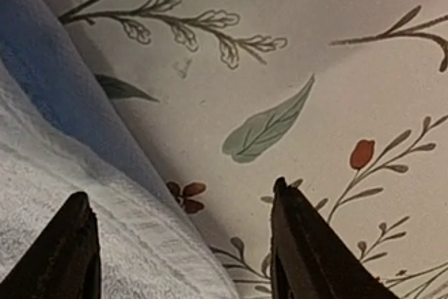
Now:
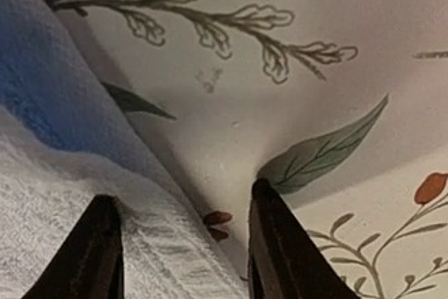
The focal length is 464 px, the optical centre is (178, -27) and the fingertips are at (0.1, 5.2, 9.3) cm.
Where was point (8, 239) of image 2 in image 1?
[11, 221]
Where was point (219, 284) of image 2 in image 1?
[188, 251]
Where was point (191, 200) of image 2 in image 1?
[164, 178]
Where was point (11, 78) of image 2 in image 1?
[25, 71]
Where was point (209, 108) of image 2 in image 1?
[183, 91]
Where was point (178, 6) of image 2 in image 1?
[159, 14]
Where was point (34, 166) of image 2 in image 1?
[38, 136]
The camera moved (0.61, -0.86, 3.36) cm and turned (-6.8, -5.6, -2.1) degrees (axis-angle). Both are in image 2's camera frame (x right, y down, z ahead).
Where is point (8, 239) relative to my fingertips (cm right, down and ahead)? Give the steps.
In image 1: (11, 221)
Lens distortion: large, but it has little effect on this depth
With the camera's turn undone = (11, 221) rotated by (6.8, 5.6, 2.1) degrees = (61, 143)
Disparity in y = 143 - 239 = -96 px
Pixels from centre = 143 - (-27) = 170 px
Depth = (focal length * move down - pixels from centre * move ahead) / disparity = (464 * (-0.86) - 170 * 3.36) / (-96) = (-399.04 - 571.2) / (-96) = -970.24 / (-96) = 10.1 cm
Right of the camera: about -4.4 cm
Down from the camera: about 6.9 cm
From the fingertips = (right, down, depth) - fingertips = (-4.4, 6.9, 10.1) - (0.1, 5.2, 9.3) = (-4.5, 1.7, 0.8) cm
Would the fingertips close on that exact spot? maybe
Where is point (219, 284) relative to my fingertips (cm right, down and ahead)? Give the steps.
In image 1: (188, 251)
Lens distortion: too large to triangulate
Depth by eye: about 10.3 cm
Right of the camera: about 1.1 cm
Down from the camera: about 8.2 cm
From the fingertips = (right, down, depth) - fingertips = (1.1, 8.2, 10.3) - (0.1, 5.2, 9.3) = (1.0, 3.0, 1.0) cm
Would the fingertips close on that exact spot? no
